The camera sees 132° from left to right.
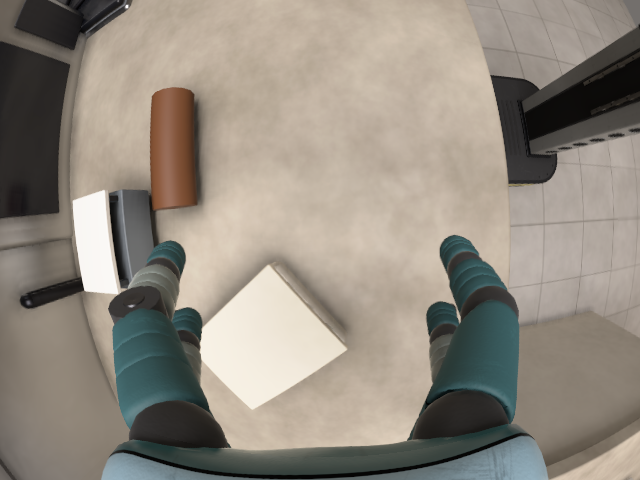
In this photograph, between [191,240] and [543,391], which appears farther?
[543,391]

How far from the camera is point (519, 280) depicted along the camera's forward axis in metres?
1.095

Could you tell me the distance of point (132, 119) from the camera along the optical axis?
322 mm

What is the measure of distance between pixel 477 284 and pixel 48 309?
57.9cm

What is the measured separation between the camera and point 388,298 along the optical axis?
0.294m

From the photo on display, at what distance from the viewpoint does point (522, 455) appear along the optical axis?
0.023 m

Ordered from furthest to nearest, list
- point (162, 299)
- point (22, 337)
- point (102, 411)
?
1. point (102, 411)
2. point (22, 337)
3. point (162, 299)

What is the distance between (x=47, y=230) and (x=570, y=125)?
127.1 cm

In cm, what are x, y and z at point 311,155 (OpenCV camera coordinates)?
(-0.9, -9.1, 28.9)

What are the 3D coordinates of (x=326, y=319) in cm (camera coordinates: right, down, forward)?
(0.7, 8.4, 28.3)

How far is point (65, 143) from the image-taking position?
1.114ft

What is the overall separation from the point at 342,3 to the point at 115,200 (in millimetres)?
365

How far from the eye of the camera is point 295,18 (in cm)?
26.9

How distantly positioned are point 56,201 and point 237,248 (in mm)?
376

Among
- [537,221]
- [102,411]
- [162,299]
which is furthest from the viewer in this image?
[537,221]

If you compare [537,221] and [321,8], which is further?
[537,221]

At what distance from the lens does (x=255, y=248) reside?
31.2 cm

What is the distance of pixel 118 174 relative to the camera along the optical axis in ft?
1.102

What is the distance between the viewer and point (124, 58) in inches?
12.35

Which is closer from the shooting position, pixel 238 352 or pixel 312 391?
pixel 238 352

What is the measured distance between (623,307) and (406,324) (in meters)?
2.006

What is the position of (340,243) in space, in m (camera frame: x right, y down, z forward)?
(0.022, 0.004, 0.296)

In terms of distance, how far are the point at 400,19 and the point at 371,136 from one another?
0.537 feet
